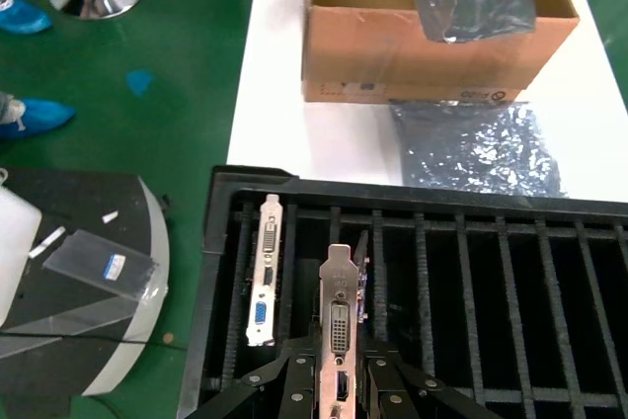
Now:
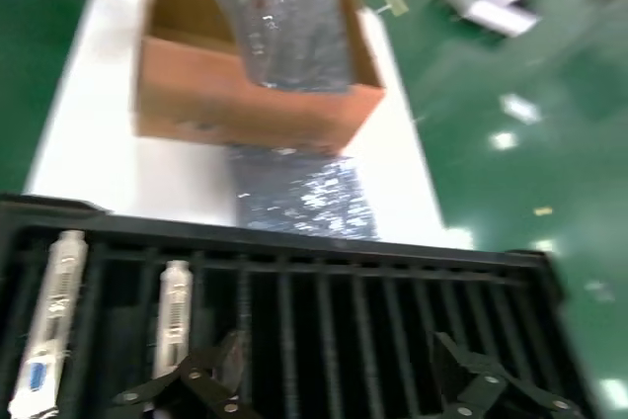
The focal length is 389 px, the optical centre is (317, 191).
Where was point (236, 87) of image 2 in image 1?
[400, 42]
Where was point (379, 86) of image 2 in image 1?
[569, 15]
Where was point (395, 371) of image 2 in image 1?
[594, 342]
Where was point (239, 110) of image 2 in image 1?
[403, 65]
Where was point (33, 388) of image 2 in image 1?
[259, 322]
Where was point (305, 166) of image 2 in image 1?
[475, 117]
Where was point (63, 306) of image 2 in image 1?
[271, 258]
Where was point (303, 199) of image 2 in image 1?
[475, 152]
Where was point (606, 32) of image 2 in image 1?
out of view
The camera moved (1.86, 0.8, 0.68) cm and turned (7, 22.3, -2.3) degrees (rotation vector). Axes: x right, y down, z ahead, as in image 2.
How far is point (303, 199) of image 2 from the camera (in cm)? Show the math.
Same point in image 1: (475, 152)
Lens distortion: small
Without the rotation = (475, 152) rotated by (-7, -22.3, 2.3) degrees = (316, 204)
Shift in x = 316 - 303 = 13 px
Pixels from centre = 316 - 317 = -1 px
Depth = (focal length * move right - pixels from centre * move ahead) / shift = (389 * 1.86 - (-1) * 0.68) / 13 = (723.54 - (-0.68)) / 13 = 724.22 / 13 = 55.7 cm
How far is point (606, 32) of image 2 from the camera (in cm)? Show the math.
Same point in image 1: out of view, so can't triangulate
Estimated depth ~ 469.5 cm
